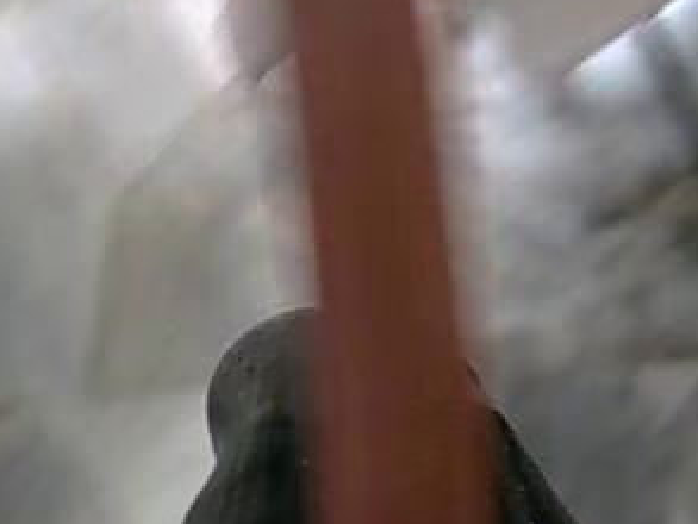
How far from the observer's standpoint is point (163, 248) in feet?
2.564

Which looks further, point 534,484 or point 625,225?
point 625,225

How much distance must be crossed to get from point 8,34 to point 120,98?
101mm

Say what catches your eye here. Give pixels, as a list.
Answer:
- hanger (358, 263)

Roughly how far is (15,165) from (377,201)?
0.720 m

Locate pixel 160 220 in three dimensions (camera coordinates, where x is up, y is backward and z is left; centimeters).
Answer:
(3.4, -78.8, 15.7)

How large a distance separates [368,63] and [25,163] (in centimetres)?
72.1

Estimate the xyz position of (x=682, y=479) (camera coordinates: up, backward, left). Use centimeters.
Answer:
(-22.2, -98.7, -33.4)

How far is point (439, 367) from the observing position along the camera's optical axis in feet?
0.230

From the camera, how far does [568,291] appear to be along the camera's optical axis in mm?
974

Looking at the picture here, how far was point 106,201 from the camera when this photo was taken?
30.23 inches

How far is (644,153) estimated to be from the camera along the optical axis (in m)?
1.098

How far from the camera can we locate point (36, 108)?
76.0 cm

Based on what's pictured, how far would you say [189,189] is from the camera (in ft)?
2.653

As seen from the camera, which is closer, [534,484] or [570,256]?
[534,484]

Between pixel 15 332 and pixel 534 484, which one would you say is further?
pixel 15 332

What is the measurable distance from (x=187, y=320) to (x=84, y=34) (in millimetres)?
255

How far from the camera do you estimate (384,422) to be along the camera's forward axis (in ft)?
0.224
